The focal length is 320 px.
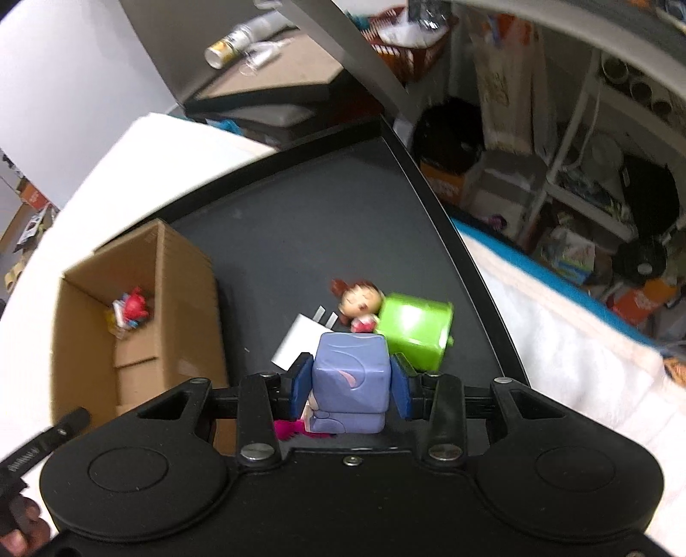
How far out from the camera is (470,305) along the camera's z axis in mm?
265

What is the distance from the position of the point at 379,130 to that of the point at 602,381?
1.139 feet

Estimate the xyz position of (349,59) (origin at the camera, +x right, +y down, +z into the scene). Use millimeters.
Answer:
(-4, -309, 360)

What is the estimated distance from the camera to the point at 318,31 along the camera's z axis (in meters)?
0.288

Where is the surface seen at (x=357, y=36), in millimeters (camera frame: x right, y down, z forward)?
(7, -328, 329)

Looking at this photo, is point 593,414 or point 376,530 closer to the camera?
point 376,530

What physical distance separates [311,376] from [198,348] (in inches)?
5.43

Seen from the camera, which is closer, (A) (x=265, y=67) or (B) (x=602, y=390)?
(B) (x=602, y=390)

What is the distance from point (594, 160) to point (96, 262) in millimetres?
786

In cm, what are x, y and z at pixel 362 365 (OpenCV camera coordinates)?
(0.4, 3.2, 12.6)

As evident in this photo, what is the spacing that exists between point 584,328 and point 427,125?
549mm

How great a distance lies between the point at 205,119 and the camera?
540 mm

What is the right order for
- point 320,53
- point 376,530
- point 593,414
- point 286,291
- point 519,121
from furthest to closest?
point 320,53
point 519,121
point 286,291
point 593,414
point 376,530

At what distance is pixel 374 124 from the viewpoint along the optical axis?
333 mm

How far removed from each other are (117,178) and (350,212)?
475mm

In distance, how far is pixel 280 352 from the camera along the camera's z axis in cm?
25.3

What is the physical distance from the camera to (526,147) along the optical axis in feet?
1.600

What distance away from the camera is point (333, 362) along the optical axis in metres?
0.128

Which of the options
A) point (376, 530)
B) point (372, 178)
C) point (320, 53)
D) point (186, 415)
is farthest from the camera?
point (320, 53)

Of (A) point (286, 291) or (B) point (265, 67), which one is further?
(B) point (265, 67)

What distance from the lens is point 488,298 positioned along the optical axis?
9.22 inches

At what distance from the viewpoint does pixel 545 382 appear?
0.725 feet

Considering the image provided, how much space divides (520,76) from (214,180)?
19.22 inches
